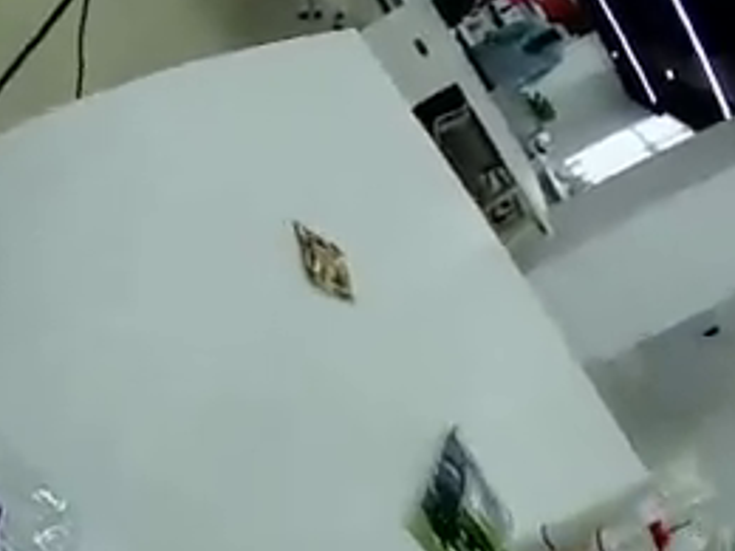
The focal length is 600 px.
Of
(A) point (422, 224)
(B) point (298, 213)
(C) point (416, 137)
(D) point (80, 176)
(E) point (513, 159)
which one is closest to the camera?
(D) point (80, 176)

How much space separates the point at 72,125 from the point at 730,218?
9.688ft

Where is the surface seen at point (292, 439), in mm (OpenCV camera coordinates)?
(-44, 89, 325)

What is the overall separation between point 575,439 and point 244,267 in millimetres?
688

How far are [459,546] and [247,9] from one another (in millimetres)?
2892

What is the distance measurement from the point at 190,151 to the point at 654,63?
5.98 metres

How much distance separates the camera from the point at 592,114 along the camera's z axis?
5.20 m

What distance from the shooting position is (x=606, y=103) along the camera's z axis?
5207mm

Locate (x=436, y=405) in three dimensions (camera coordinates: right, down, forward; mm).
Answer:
(60, 114, 513)

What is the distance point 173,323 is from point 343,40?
0.73m

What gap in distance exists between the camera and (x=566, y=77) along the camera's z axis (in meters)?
5.32

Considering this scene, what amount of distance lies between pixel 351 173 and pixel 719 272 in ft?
8.80

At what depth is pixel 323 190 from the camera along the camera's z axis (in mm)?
550

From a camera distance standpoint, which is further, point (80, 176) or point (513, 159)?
point (513, 159)

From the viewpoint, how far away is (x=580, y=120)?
5205 millimetres

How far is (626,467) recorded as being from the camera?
113.6 cm

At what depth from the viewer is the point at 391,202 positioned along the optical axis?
2.322 feet

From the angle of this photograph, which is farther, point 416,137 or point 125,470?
point 416,137

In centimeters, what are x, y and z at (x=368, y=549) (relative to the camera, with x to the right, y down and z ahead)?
(-0.5, 15.6, 32.1)

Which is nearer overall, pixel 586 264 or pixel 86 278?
pixel 86 278

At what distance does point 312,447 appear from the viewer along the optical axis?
13.29 inches

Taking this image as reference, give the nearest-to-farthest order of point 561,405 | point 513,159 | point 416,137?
point 561,405
point 416,137
point 513,159

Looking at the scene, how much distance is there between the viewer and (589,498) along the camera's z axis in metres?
0.76
